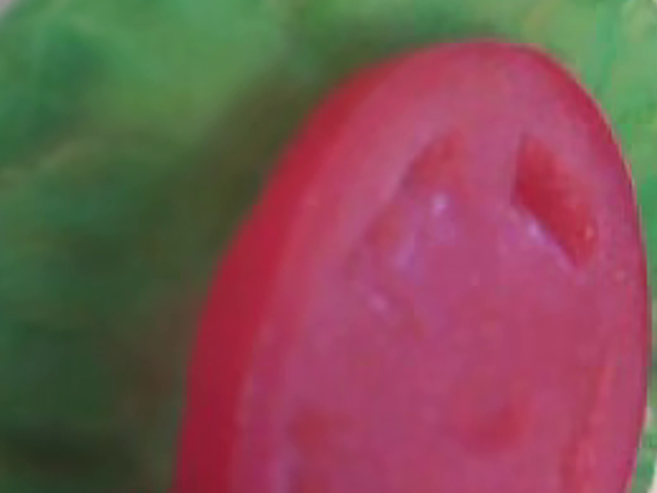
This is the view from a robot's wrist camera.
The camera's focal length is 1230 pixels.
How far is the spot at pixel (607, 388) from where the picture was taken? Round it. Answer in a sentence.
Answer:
Seen from the camera, the spot at pixel (607, 388) lies at a depth of 0.14 m.
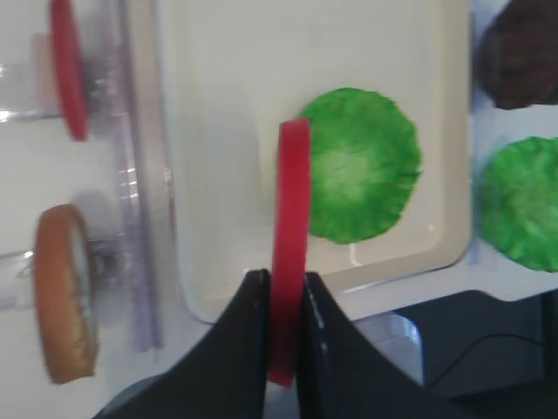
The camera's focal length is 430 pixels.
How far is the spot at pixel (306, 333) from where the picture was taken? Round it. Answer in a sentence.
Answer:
Seen from the camera, the spot at pixel (306, 333) lies at a depth of 0.09 m.
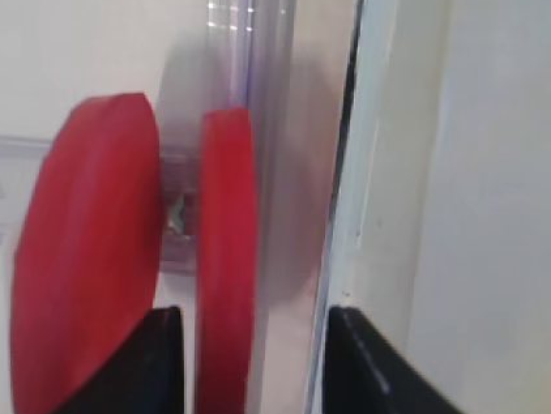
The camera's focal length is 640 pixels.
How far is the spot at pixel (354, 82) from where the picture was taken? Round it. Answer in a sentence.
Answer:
Seen from the camera, the spot at pixel (354, 82) lies at a depth of 0.17 m.
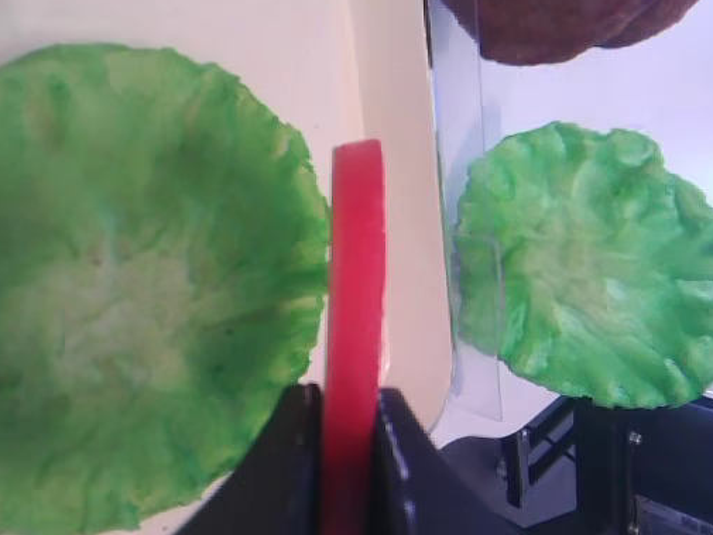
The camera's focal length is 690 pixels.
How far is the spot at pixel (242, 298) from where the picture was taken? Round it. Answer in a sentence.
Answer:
Seen from the camera, the spot at pixel (242, 298) lies at a depth of 0.19 m.
